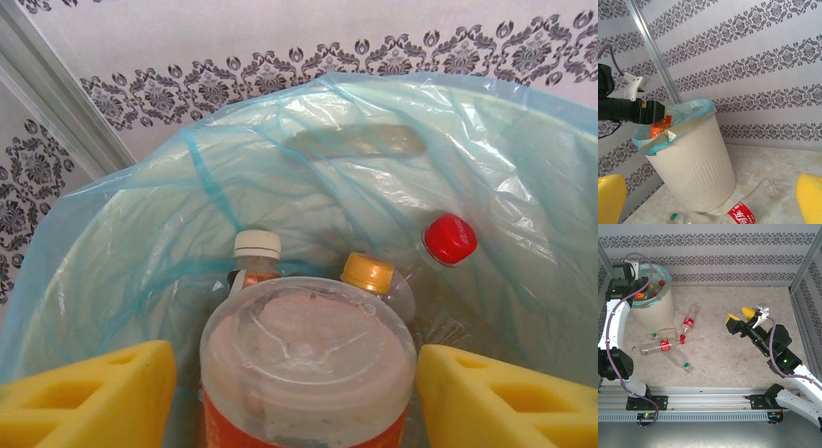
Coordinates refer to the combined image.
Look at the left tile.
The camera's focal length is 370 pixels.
- I'd like the distance from the camera to the red cap at pixel (451, 239). No need to be exact.
- The distance from the camera to the red cap at pixel (451, 239) is 23 centimeters.
- Depth order question: does the spot at pixel (560, 36) come after the blue-green bag at pixel (141, 233) going away from the camera? Return a boolean.
- True
- How distant is the blue-green bag at pixel (141, 233) from the white cap at pixel (258, 244)? No need to be exact.
- The 3D distance between the white cap at pixel (258, 244) and the blue-green bag at pixel (141, 233) comes to 8 centimeters.
- Determine whether the orange cap at pixel (368, 273) is positioned at a distance of less than 13 centimeters from the camera. Return a boolean.
- False
